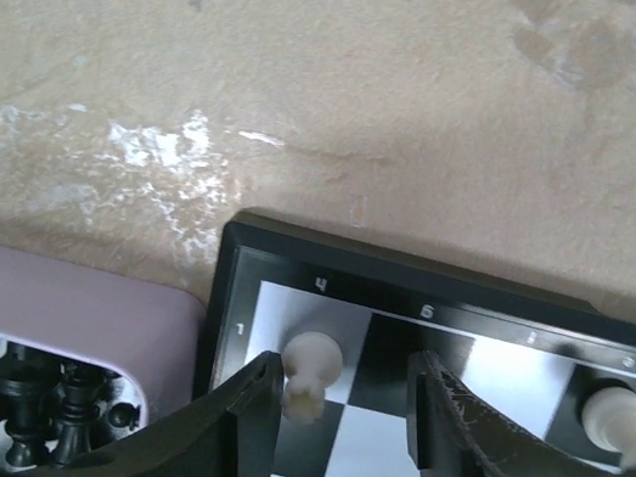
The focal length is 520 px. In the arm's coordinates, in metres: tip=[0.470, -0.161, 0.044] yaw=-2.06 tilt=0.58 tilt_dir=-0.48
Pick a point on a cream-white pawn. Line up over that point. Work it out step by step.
Cream-white pawn: at (311, 354)
Spot straight below the gripper: (352, 353)
Offset right in the picture ≈ -0.011 m
Offset up in the picture ≈ 0.002 m
Picture right, in the arm's axes = (cos(yaw), sin(yaw)) = (cos(-2.06), sin(-2.06)) = (-0.470, -0.883)
Picture up, in the arm's axes = (-sin(yaw), cos(yaw)) = (0.883, -0.470)
Move = offset right · picture right + offset up · picture up = -0.011 · (-0.470, -0.883) + 0.002 · (0.883, -0.470) = (0.007, 0.009) m
New position = tip + move = (0.470, -0.161) + (0.007, 0.009) = (0.477, -0.152) m
Distance to move = √(0.007² + 0.009²) = 0.011 m
Lined up to begin with (within 0.02 m)? 0.011 < 0.02, so yes
